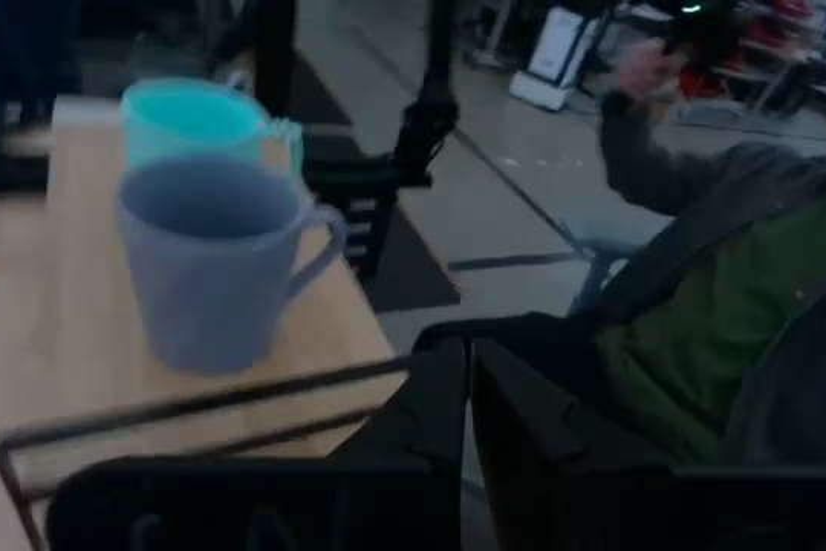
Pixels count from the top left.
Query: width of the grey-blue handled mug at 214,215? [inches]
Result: 3.9 in
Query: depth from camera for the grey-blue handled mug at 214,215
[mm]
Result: 282 mm
